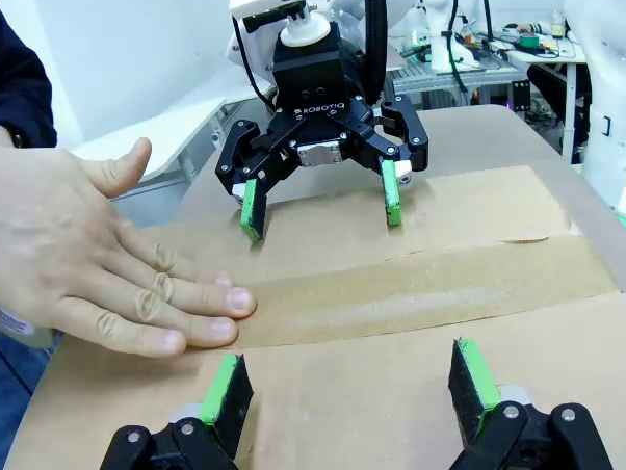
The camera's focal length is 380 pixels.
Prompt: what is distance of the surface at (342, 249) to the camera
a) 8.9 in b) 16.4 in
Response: a

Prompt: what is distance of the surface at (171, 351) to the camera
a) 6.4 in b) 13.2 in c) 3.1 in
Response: a

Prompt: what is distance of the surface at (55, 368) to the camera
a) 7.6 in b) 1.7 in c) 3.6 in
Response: a

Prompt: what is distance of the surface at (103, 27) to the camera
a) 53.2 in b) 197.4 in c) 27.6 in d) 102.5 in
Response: a

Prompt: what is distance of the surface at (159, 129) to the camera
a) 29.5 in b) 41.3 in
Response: b

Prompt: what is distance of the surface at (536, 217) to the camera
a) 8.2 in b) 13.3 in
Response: a

